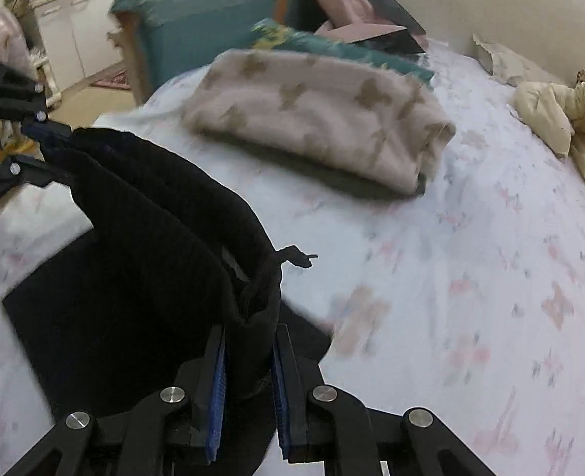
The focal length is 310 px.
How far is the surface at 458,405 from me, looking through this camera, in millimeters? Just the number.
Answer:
200
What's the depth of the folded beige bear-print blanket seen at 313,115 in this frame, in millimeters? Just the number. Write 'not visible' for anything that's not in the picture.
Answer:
356
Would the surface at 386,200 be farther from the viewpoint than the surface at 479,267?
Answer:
Yes
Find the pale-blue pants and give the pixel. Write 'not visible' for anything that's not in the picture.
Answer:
not visible
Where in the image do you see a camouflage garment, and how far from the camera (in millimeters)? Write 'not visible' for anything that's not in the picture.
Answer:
not visible
